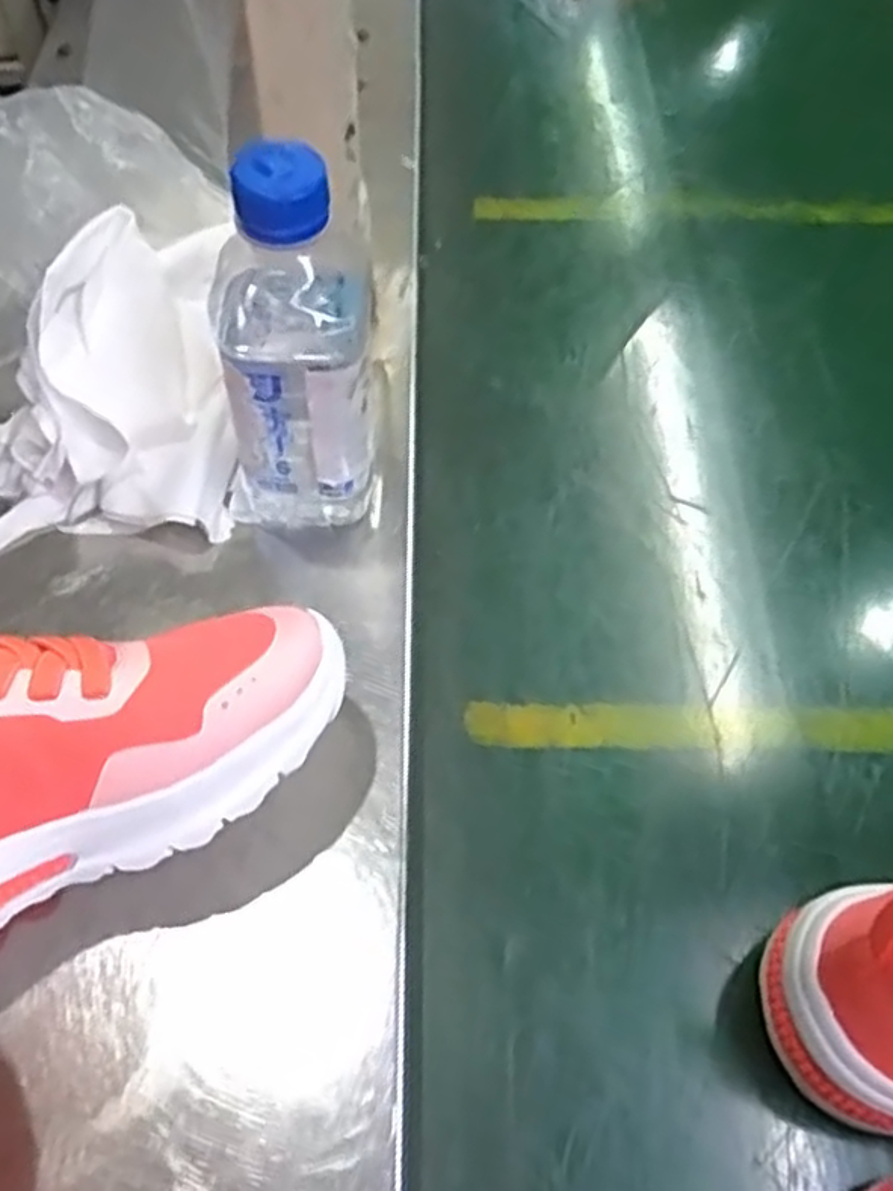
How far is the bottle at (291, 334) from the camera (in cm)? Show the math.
Opposite edges: (286, 139), (293, 528)
Actual span ≈ 15.3 cm
Apparent span = √((293 − 286)² + (528 − 139)²) = 389 px
Focal length ≈ 970 px
Distance = focal length × actual span / apparent span = 970 × 15.3 / 389 = 38.2 cm
